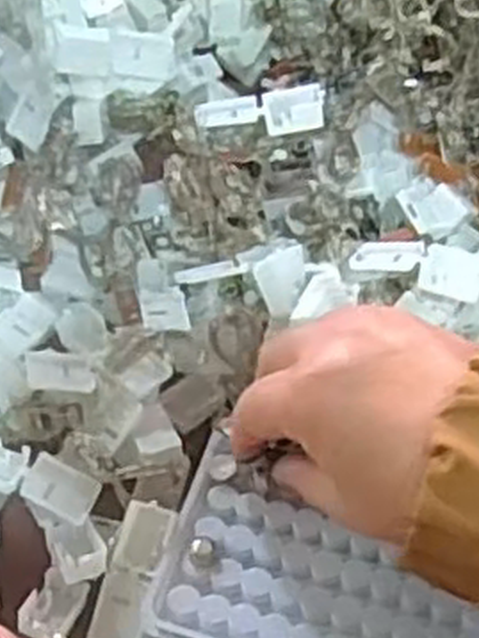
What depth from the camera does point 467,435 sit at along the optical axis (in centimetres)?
30.6

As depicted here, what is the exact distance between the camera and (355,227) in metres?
0.47

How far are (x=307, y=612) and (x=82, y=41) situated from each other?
270 millimetres

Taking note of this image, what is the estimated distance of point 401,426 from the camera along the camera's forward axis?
32.7 centimetres

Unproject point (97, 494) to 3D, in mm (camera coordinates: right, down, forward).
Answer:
(-56, 69, 397)

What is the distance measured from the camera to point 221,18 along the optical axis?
1.732 ft

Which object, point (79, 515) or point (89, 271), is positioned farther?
point (89, 271)

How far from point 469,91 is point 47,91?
0.630 ft

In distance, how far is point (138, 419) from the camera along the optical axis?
41.2 cm

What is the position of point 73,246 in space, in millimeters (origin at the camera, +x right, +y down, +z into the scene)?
(-74, -32, 465)

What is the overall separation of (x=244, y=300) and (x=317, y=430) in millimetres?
112

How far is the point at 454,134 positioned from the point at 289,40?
11.8cm

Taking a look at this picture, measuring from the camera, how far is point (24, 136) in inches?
18.86

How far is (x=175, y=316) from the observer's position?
43.6cm

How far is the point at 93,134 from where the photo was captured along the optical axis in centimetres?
48.2

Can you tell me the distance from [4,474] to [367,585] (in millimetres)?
146

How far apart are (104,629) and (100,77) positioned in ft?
0.82

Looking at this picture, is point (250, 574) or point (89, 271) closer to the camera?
point (250, 574)

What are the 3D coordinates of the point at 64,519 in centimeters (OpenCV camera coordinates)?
(-6.8, 7.7, 39.1)

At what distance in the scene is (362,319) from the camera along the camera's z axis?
14.10 inches

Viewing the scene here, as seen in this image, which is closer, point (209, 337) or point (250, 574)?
point (250, 574)
